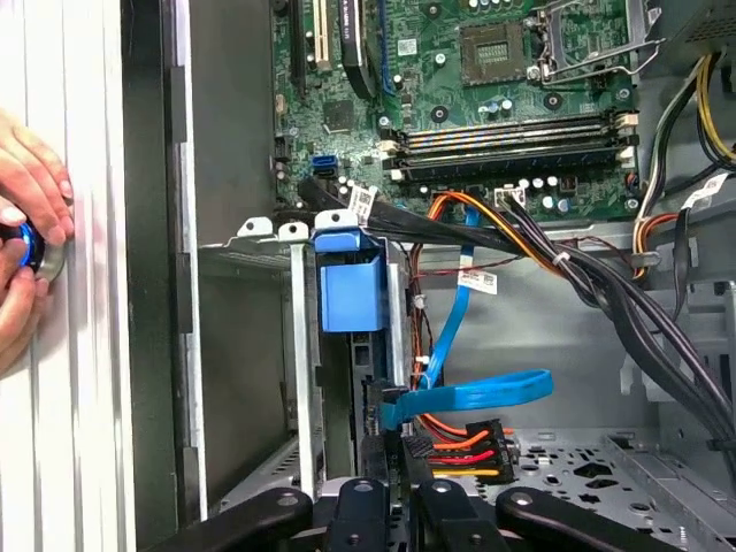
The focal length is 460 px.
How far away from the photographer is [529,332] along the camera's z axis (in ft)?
1.052

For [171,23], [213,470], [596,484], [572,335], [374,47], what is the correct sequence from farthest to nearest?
[572,335] > [374,47] > [596,484] > [213,470] > [171,23]

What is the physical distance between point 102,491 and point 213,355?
245mm

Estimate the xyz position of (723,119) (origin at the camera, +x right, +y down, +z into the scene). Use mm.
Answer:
(234, -107, 295)

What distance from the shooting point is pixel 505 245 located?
0.260 m

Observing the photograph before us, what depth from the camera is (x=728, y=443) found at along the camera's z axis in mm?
175

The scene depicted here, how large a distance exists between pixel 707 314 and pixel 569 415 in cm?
10.7

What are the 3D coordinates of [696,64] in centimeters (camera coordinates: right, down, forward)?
(20.7, -13.7, 28.3)

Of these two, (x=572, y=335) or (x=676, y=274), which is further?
(x=572, y=335)

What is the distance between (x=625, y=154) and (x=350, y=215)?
197mm

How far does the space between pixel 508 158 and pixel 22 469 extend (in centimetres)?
46.7

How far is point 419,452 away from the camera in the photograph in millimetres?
145

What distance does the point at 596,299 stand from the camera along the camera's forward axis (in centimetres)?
23.7

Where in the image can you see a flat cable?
(472, 397)

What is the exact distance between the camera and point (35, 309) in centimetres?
37.3

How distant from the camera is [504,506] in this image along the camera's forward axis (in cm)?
10.6

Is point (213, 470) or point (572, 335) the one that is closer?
point (213, 470)

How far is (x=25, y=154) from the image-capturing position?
1.197 feet
